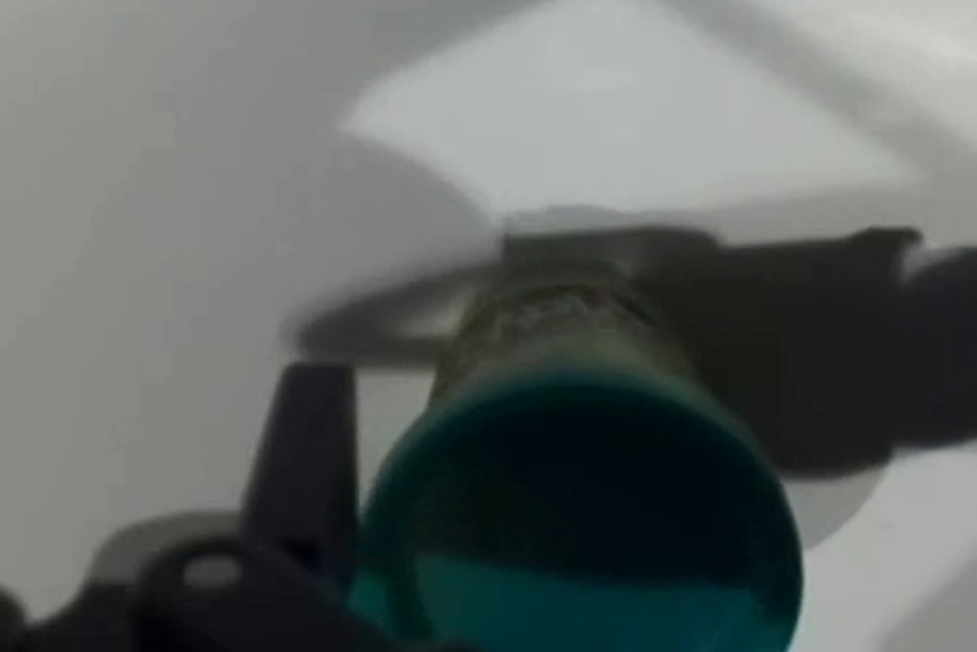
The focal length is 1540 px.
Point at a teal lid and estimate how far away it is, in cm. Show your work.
Position in the image: (574, 541)
Edge pixels: (397, 444), (791, 633)
Size in pixels = √((791 - 397)² + (633 - 444)²) = 437 px
True size ≈ 5.0 cm
Distance from the camera = focal length · true size / size in pixels = 1540 · 5.0 / 437 = 17.6 cm
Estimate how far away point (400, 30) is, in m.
0.211
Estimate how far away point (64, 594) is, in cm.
24.1
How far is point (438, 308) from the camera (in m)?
0.224
